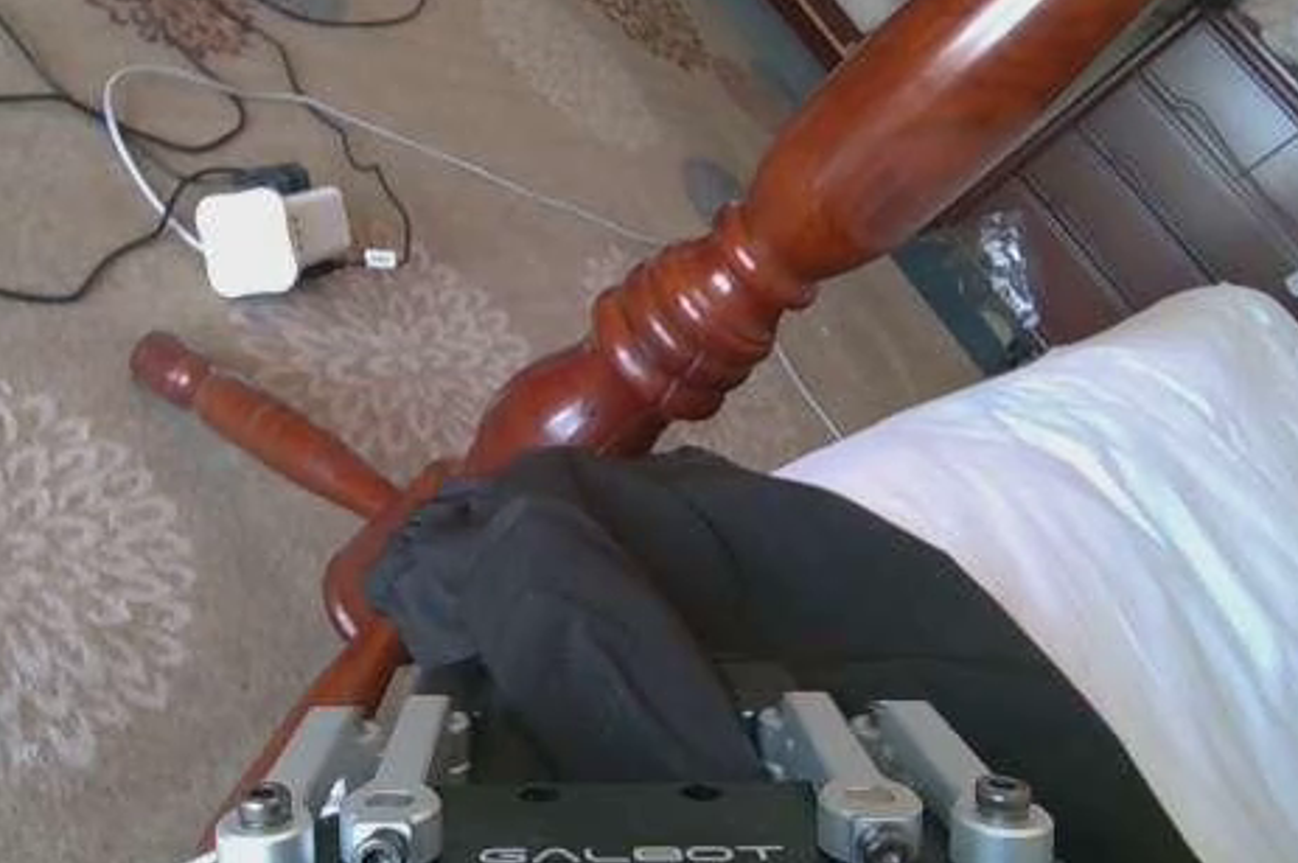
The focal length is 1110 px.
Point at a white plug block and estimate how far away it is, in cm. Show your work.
Pixel: (262, 236)
Edge pixels: (270, 190), (278, 293)
Apparent span = √((278 − 270)² + (293 − 190)²) = 103 px
Real span ≈ 10.2 cm
Distance from the camera = focal length × real span / apparent span = 1110 × 10.2 / 103 = 109.9 cm
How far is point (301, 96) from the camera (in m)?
1.454
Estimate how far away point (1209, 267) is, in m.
2.677
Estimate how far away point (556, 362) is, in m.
0.723
